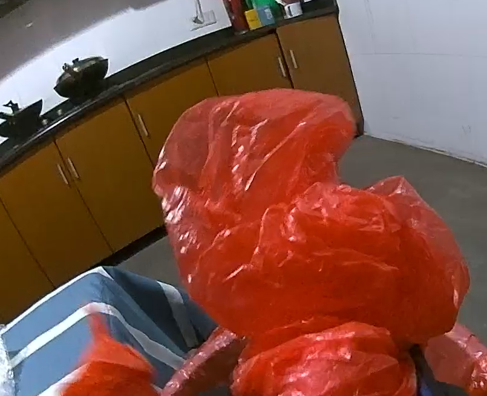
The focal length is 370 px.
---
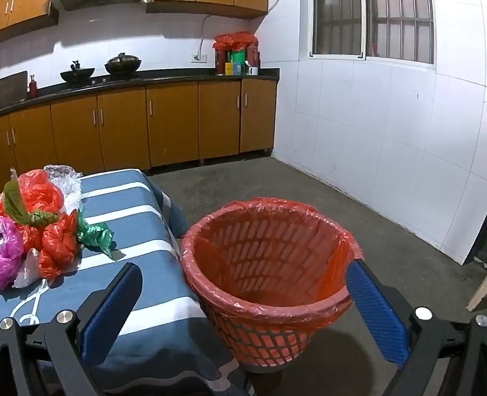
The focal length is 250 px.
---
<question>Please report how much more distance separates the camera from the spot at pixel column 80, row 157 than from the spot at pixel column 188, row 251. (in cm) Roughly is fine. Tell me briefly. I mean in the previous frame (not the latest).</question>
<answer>Roughly 151 centimeters.</answer>
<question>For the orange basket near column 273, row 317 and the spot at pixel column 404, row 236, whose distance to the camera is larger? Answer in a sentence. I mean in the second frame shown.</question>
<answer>The spot at pixel column 404, row 236 is the more distant one.</answer>
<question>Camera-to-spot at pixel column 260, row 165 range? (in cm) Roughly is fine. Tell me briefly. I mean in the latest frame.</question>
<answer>About 211 centimeters from the camera.</answer>
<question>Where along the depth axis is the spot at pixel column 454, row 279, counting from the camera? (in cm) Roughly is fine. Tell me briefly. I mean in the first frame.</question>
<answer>About 9 centimeters from the camera.</answer>
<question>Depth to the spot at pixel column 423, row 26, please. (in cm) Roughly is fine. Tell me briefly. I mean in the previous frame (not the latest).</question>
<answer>Roughly 131 centimeters.</answer>
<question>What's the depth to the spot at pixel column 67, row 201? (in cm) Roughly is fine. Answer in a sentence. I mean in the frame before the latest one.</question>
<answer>It's 163 centimeters away.</answer>
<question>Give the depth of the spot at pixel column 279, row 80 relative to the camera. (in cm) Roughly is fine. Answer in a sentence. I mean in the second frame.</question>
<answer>I'd estimate 200 centimeters.</answer>
